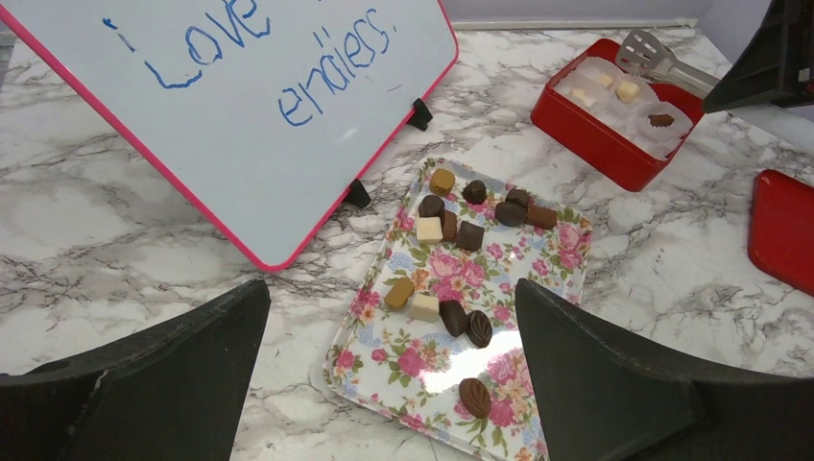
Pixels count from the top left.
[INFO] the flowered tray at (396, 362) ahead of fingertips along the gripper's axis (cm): 8
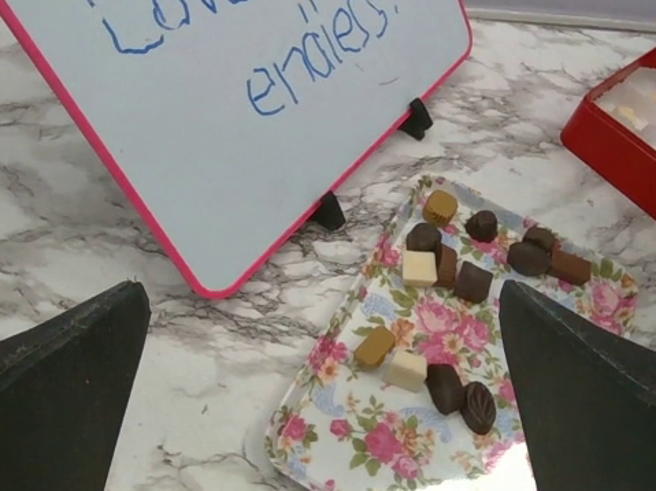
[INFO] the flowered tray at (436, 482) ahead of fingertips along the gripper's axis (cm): 4
